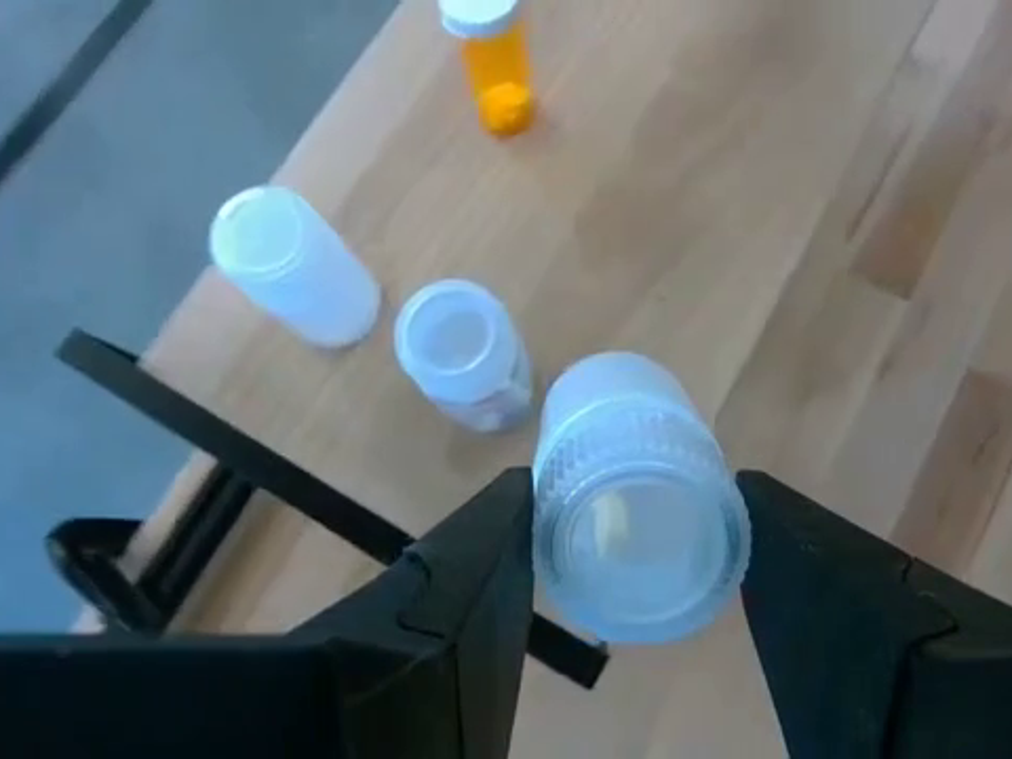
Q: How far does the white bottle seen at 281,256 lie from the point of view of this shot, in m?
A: Close to 0.195 metres.
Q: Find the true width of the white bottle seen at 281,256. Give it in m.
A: About 0.033 metres across.
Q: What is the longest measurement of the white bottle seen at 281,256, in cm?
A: Around 6.3 centimetres, longest side.
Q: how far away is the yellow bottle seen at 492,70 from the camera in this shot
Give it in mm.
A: Roughly 239 millimetres.
